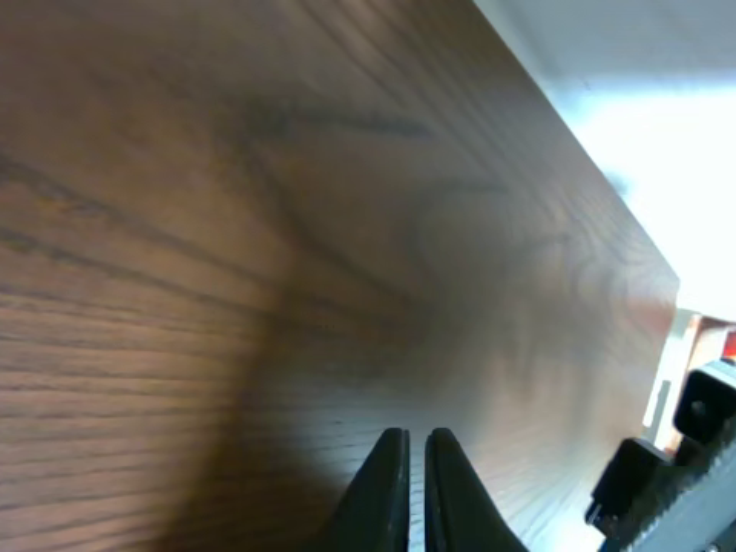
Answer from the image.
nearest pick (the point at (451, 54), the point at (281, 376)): the point at (281, 376)
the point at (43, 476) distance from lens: 13.9 cm
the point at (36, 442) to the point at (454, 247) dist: 19.2 cm
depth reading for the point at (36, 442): 13.6 cm
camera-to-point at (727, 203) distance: 43.8 cm
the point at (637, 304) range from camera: 61.3 cm
